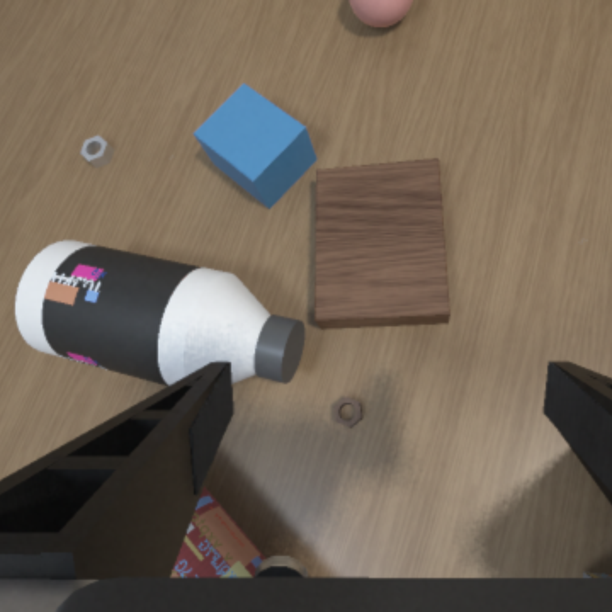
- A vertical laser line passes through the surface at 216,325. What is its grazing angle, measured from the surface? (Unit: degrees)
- about 57°
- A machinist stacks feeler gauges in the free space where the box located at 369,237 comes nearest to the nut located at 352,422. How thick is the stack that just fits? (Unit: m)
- about 0.036 m
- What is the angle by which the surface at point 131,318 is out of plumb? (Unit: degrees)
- about 77°
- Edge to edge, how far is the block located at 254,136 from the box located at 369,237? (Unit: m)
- about 0.014 m
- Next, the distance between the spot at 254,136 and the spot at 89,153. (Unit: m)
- about 0.122 m
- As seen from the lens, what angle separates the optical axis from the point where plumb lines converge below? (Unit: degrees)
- about 21°
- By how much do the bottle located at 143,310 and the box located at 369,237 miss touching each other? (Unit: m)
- about 0.008 m
